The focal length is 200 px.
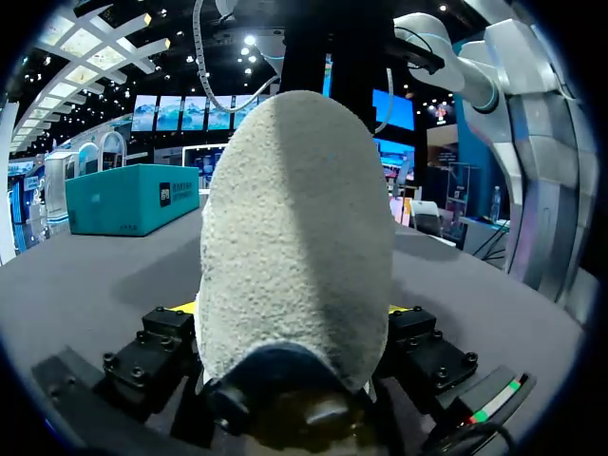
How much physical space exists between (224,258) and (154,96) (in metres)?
5.925

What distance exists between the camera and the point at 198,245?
0.294 meters

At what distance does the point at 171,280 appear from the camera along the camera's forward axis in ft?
0.600

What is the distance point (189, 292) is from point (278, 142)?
0.175 metres

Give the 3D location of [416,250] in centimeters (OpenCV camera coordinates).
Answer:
(20.8, 4.0, 30.6)

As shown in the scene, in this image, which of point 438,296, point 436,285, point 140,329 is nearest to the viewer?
point 140,329

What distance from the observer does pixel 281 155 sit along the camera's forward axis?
0.053 m

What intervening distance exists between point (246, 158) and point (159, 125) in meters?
5.660

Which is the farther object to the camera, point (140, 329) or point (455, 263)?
point (455, 263)

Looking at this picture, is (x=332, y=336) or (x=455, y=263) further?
(x=455, y=263)

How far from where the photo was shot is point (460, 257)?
26.3cm

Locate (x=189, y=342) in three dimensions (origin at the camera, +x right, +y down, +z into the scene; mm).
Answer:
(-44, 47, 63)

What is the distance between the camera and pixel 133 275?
175mm

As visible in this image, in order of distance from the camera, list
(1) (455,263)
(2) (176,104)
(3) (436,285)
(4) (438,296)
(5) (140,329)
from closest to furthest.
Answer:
(5) (140,329) < (4) (438,296) < (3) (436,285) < (1) (455,263) < (2) (176,104)

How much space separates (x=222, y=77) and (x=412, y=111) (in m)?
4.454

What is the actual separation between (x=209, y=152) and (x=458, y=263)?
5.163 meters

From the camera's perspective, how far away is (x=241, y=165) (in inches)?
2.12

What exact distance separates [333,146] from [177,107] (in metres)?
5.614

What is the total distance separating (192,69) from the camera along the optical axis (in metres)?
3.164

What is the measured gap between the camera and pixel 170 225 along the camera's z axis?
40.1 centimetres

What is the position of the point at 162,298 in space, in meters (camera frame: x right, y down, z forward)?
(-0.125, 0.067, 0.149)

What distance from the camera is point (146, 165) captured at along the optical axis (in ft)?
0.975

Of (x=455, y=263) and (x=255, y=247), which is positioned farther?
(x=455, y=263)
